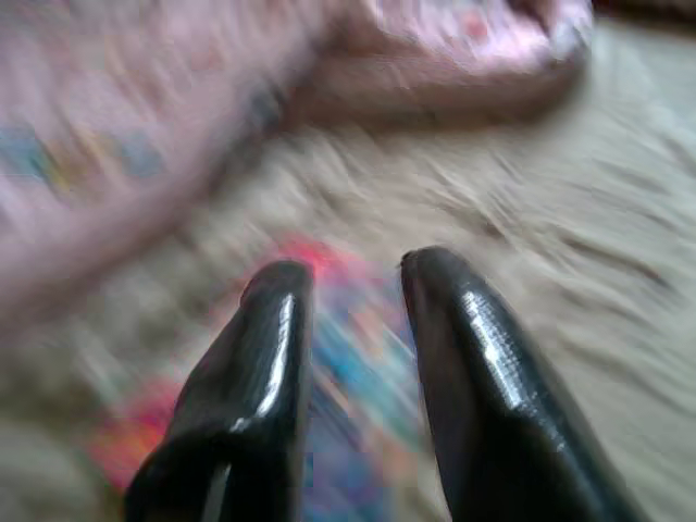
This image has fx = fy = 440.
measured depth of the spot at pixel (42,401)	27.9 centimetres
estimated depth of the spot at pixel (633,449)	26.6 centimetres
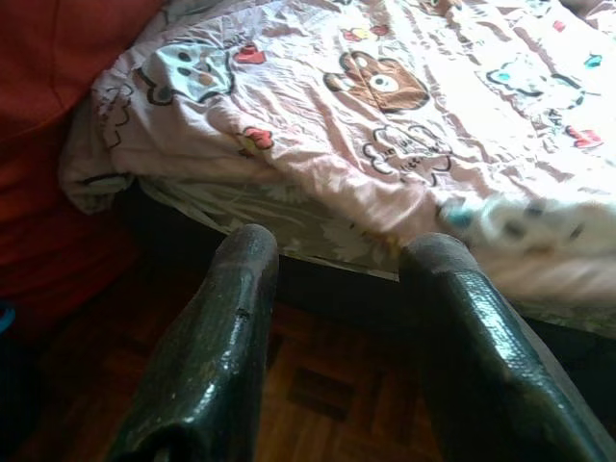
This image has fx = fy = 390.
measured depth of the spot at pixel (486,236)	47.7 centimetres
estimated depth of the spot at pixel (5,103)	53.0 centimetres
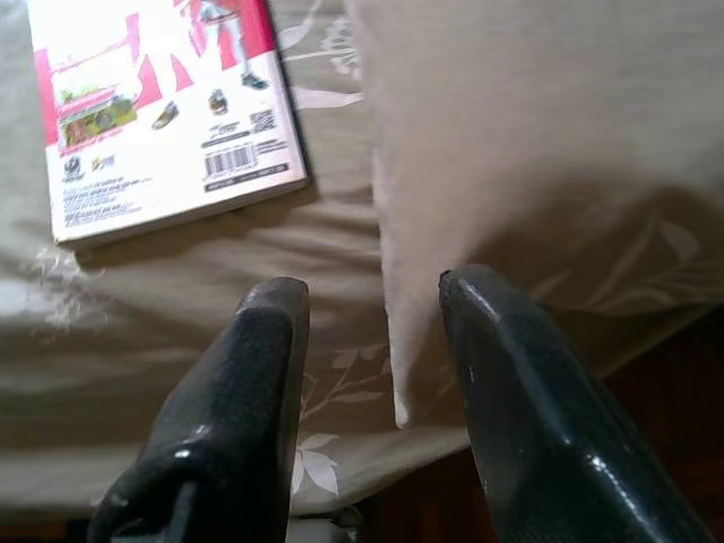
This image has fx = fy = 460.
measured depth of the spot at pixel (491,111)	16.2 centimetres
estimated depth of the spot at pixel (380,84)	20.1 centimetres
